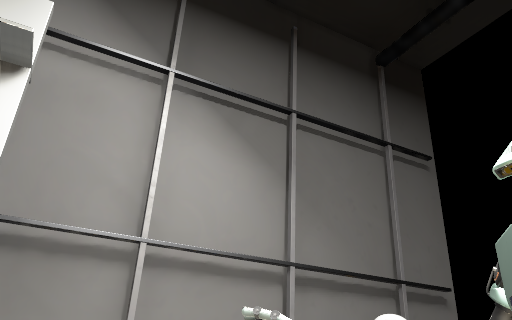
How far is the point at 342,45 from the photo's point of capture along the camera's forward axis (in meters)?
2.729

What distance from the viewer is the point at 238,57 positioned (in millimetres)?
2260

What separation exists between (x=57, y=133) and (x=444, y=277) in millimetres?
2171

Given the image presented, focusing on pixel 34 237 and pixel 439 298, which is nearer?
pixel 34 237

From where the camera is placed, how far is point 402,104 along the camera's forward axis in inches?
110.41

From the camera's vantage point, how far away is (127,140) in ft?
5.860

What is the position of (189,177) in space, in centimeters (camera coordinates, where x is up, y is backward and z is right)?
(-7.9, -186.1, -29.9)

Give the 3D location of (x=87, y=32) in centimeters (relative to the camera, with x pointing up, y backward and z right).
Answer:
(58.0, -188.3, -76.6)

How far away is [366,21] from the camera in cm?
265.1

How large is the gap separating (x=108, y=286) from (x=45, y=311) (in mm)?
217

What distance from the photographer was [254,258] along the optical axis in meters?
1.767

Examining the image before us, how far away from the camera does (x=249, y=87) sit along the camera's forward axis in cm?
221.9

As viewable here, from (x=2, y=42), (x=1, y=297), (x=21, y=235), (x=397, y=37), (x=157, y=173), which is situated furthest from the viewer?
(x=397, y=37)

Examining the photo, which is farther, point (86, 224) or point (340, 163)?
point (340, 163)

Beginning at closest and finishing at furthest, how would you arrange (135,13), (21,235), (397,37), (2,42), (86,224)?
(2,42) < (21,235) < (86,224) < (135,13) < (397,37)

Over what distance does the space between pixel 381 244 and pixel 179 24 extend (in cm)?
156.4

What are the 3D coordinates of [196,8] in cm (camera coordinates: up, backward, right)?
(82.1, -224.5, -32.3)

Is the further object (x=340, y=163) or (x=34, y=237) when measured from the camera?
(x=340, y=163)

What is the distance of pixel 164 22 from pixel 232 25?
1.318 ft

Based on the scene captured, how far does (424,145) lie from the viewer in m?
2.755

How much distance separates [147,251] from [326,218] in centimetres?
93.8

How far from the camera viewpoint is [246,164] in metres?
2.031

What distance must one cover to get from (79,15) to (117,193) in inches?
33.89
